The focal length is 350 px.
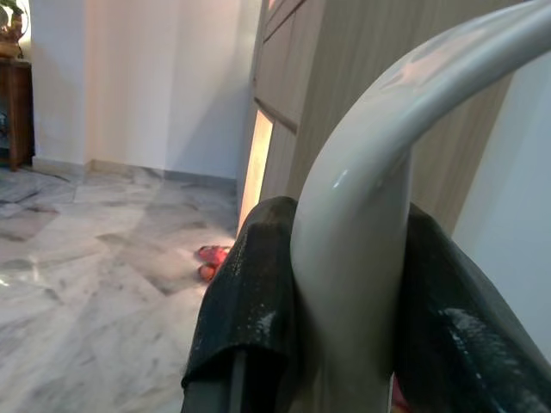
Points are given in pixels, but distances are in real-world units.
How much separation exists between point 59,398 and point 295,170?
792mm

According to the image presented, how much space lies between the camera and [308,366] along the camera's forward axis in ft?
0.210

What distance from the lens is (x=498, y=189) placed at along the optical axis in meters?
0.788

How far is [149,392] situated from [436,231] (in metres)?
1.024

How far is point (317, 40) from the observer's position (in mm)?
712

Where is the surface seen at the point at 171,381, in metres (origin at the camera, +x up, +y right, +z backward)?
(-0.487, -0.283, -0.941)

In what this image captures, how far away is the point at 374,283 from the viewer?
0.060m

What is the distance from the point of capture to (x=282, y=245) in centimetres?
6.4

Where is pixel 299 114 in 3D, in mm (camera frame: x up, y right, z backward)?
(197, 53, -786)

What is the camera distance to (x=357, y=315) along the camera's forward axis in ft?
0.201

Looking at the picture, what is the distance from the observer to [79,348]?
3.246 feet

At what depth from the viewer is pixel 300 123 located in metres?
0.771

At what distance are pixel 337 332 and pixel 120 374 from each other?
41.97 inches

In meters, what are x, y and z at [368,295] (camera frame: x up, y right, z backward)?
(-0.016, 0.016, -0.060)

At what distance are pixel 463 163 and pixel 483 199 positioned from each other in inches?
3.80

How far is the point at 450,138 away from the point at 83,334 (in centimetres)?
114.3

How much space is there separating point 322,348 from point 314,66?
0.737 meters

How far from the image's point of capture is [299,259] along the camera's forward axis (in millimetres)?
61

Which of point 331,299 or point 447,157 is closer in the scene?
point 331,299

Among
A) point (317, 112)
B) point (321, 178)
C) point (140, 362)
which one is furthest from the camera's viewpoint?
point (140, 362)

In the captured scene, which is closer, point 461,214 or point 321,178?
point 321,178

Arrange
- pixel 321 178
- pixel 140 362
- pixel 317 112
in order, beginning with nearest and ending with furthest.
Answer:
pixel 321 178
pixel 317 112
pixel 140 362

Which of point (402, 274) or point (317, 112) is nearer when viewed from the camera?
point (402, 274)
